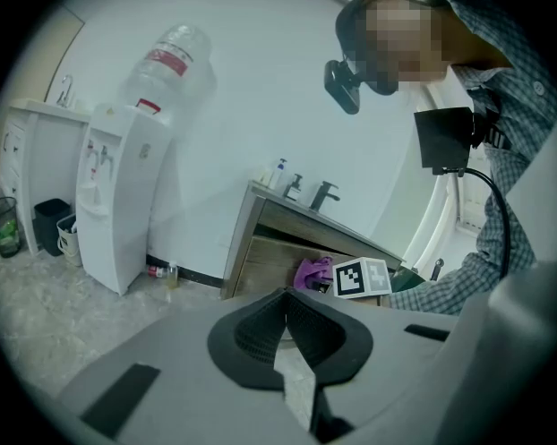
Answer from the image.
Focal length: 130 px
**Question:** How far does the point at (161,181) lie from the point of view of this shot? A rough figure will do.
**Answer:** ~58 centimeters.

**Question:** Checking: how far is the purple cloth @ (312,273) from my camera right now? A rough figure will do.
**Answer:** ~34 centimeters.

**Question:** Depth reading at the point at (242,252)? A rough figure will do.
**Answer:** ~29 centimeters.

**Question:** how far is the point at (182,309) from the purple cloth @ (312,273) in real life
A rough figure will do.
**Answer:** ~76 centimeters.

